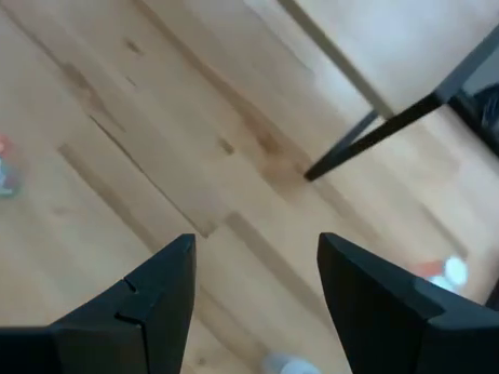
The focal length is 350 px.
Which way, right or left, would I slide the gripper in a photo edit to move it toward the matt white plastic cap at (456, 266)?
Right.

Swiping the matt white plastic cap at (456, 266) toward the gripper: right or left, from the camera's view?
Left.

